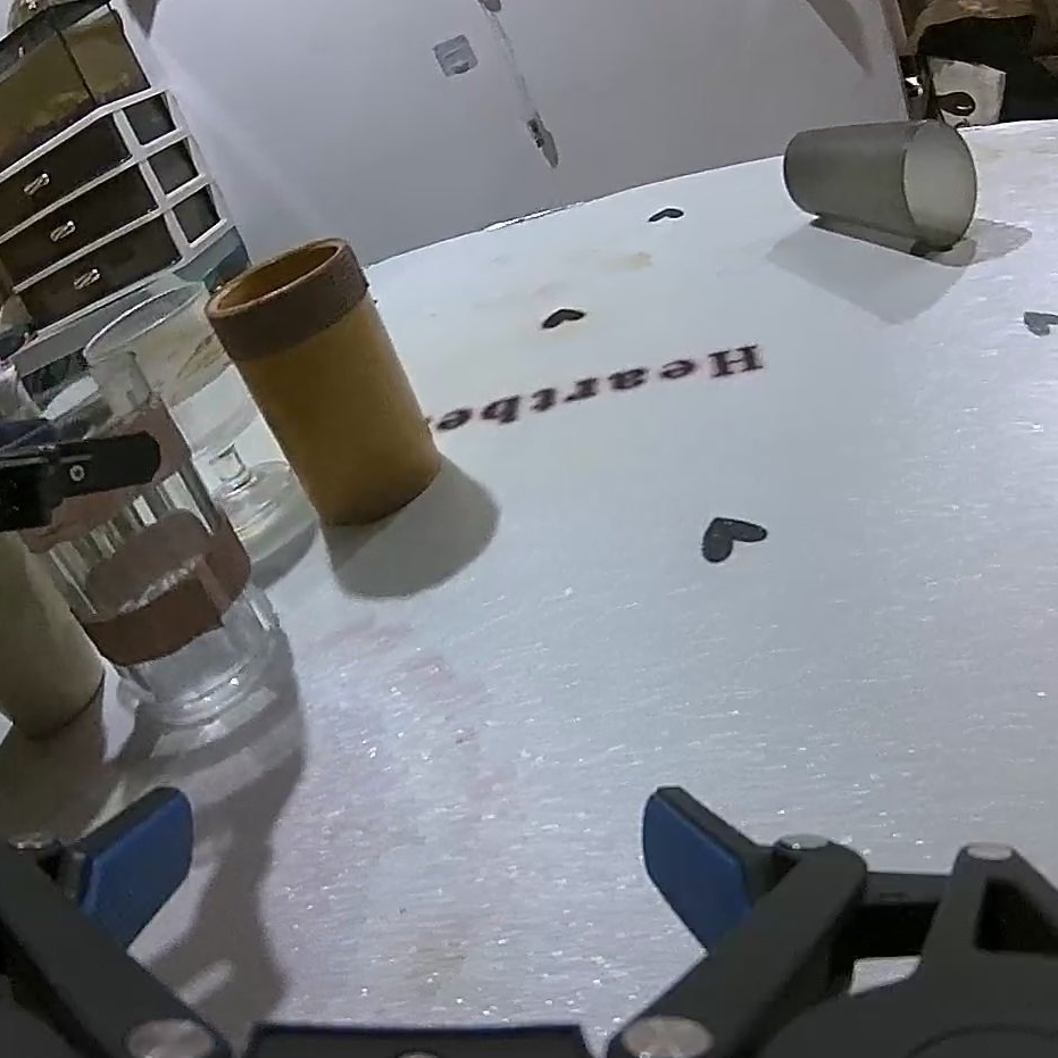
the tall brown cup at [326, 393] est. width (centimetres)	7
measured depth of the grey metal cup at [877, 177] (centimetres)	38
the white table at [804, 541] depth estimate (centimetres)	28
